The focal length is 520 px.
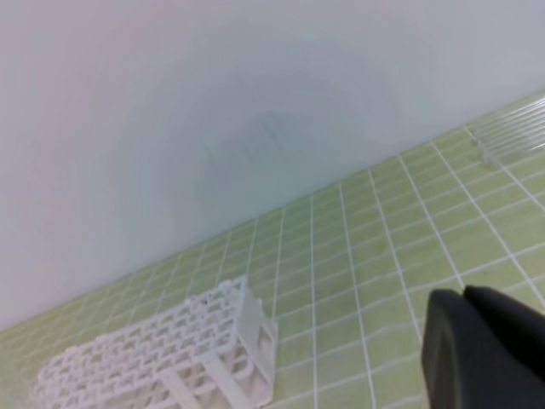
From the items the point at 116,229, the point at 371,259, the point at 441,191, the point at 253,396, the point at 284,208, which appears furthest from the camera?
the point at 116,229

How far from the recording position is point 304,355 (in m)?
0.466

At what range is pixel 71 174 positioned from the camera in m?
0.825

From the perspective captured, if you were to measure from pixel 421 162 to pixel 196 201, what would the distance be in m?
0.347

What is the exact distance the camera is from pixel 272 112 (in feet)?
2.456

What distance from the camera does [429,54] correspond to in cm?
69.8

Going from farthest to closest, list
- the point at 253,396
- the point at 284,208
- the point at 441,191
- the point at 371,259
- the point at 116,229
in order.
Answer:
the point at 116,229 > the point at 284,208 > the point at 441,191 > the point at 371,259 > the point at 253,396

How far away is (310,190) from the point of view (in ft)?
2.607

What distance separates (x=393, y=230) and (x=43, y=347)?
556 mm

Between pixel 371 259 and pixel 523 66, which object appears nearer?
pixel 371 259

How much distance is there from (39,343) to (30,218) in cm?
20.6

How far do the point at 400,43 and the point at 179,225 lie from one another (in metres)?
0.431

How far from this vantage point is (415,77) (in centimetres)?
71.2

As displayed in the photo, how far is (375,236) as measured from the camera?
586 millimetres

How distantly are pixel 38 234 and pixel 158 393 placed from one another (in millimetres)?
535

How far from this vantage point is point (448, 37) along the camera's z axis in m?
0.687

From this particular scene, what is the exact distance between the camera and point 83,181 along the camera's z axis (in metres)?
0.829

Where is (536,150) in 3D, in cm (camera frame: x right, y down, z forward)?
(30.0, -7.5, 57.3)

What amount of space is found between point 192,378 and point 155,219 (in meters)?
0.450

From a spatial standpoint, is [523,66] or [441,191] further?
[523,66]

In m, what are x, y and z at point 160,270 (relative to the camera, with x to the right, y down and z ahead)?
(-0.164, 0.083, 0.824)

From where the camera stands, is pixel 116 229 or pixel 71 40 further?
pixel 116 229

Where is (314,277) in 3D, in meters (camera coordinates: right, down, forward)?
(0.056, 0.065, 0.572)
